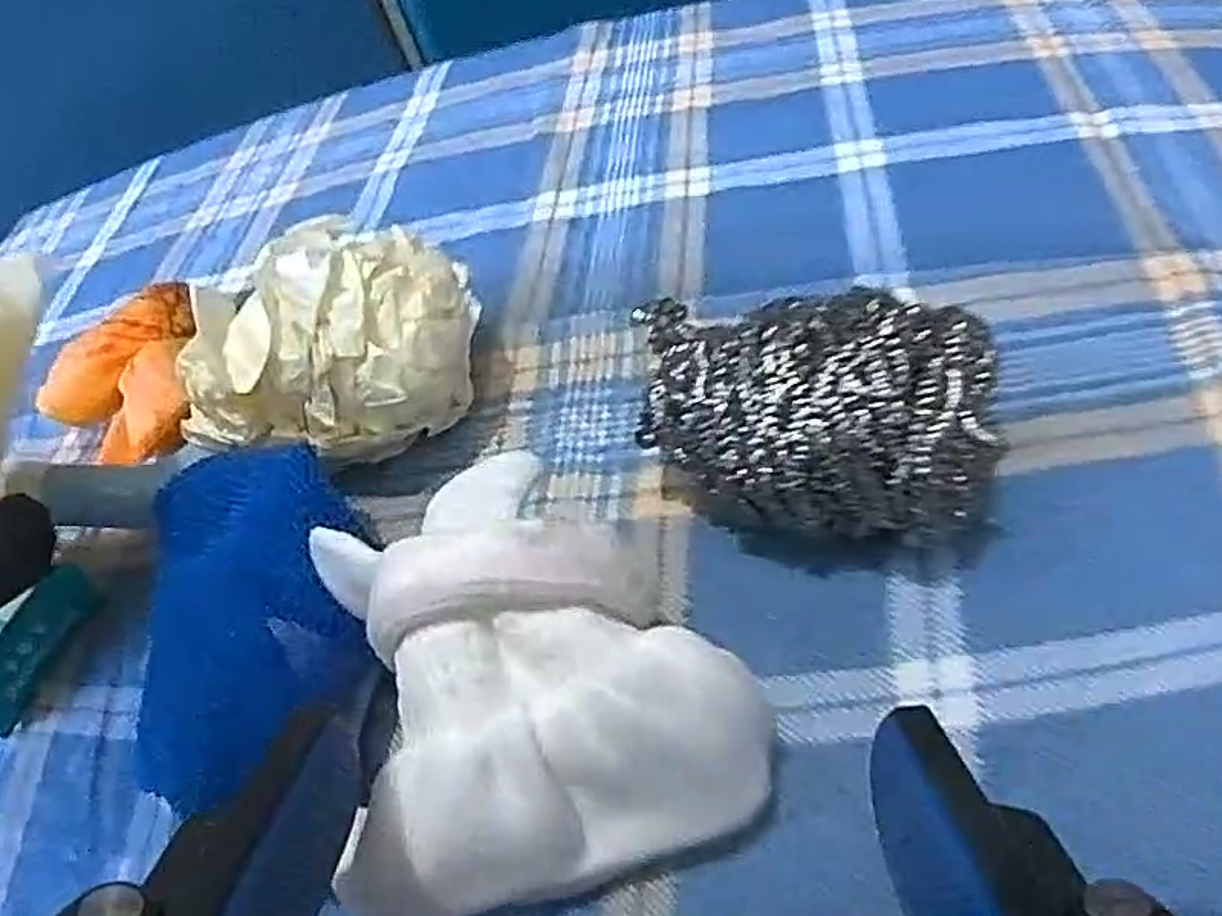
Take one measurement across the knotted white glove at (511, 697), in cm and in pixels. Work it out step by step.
Physical size ≈ 6.3 cm
Edge pixels: (432, 498), (588, 889)
Size in pixels = √((588 − 432)² + (889 − 498)²) = 421 px
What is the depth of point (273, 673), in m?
0.149
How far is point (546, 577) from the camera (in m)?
0.125
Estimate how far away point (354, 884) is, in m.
0.118
